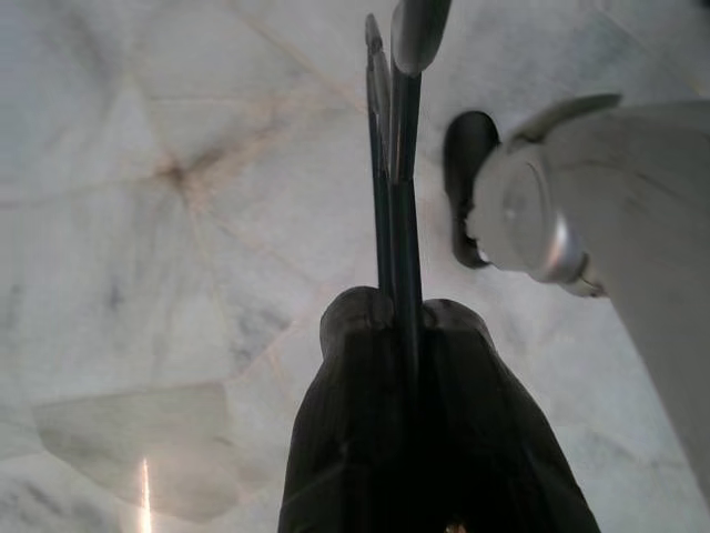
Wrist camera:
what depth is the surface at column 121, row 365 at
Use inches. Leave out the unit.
27.2

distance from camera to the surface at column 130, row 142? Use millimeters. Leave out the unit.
629

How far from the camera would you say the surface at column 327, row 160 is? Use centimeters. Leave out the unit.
59.5

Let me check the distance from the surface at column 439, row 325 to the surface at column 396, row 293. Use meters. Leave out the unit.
0.010

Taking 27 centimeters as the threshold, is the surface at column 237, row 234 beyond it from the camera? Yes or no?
Yes.

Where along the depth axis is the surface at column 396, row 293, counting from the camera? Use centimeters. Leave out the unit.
8.3

